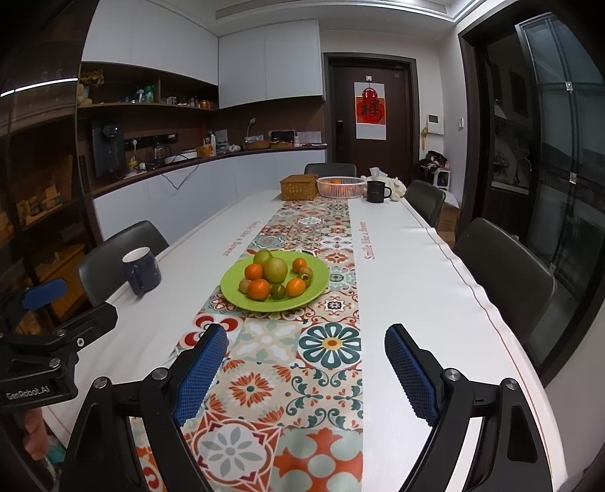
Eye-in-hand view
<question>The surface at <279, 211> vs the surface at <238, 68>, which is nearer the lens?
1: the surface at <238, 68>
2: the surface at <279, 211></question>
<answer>2</answer>
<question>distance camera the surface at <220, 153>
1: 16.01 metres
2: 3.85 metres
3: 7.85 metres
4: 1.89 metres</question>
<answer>4</answer>
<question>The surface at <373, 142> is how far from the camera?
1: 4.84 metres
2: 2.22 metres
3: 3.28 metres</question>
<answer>2</answer>
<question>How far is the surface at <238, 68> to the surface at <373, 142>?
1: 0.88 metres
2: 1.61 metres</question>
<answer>2</answer>
